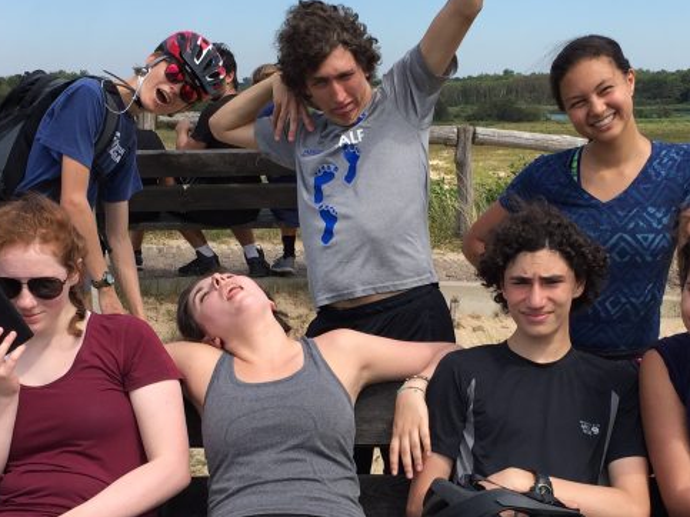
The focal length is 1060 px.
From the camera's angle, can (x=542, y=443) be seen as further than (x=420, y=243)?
No

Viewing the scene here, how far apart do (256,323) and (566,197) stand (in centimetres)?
96

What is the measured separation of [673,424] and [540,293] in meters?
0.47

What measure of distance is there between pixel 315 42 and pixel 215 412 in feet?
3.56

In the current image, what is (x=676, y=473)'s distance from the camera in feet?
8.48

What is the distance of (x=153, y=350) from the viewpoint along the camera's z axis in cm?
284

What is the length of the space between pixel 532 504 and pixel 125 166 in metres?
2.14

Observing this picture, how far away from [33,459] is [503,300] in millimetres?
1297

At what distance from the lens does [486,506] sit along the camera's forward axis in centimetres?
234

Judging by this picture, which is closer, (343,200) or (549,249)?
(549,249)

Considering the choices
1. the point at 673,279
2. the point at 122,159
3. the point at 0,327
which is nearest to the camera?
the point at 0,327

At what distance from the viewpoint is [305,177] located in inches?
129

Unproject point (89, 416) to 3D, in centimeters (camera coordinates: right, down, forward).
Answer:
(-66, 41, 274)

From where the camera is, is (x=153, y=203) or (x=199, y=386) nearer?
(x=199, y=386)

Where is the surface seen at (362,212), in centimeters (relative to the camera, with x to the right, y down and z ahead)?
(5, -13, 318)

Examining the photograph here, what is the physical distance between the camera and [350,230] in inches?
126

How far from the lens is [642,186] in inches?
118

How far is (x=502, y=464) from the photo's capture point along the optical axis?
266cm

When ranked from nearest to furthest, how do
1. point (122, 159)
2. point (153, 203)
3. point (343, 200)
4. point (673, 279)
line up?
point (343, 200)
point (122, 159)
point (153, 203)
point (673, 279)

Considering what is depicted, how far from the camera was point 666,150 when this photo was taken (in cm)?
304

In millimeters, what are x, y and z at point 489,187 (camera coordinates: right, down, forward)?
(1549, -749, 11487)

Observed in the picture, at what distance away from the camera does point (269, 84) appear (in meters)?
3.48

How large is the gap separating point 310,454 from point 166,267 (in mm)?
6191
